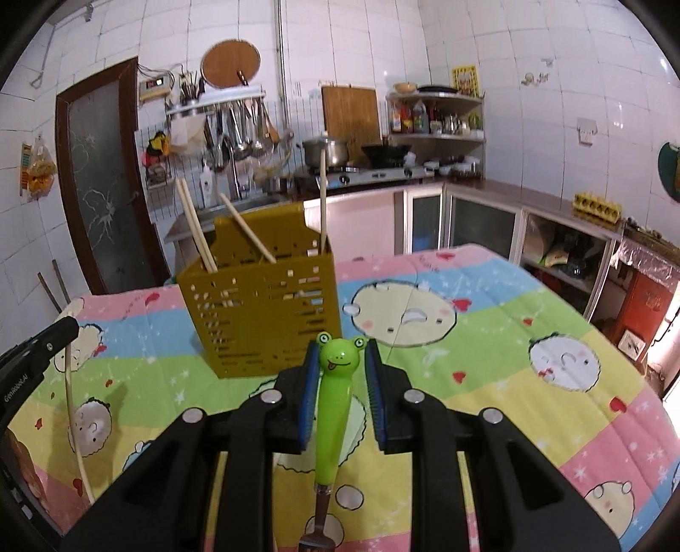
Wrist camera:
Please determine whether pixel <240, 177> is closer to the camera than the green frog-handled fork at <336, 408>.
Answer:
No
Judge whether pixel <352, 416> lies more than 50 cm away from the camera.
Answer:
No
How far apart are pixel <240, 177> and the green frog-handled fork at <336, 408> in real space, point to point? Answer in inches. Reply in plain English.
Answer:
In the real scene, pixel <240, 177> and the green frog-handled fork at <336, 408> are separated by 61.4 in, point to point.
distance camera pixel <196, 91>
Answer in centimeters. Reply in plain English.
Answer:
The camera sees pixel <196, 91> at a depth of 104.4 cm.
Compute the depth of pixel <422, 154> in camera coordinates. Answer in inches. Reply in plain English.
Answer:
The estimated depth of pixel <422, 154> from the camera is 75.1 in.
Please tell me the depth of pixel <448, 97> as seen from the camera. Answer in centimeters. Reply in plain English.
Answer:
The distance between the lens and pixel <448, 97> is 143.2 cm.
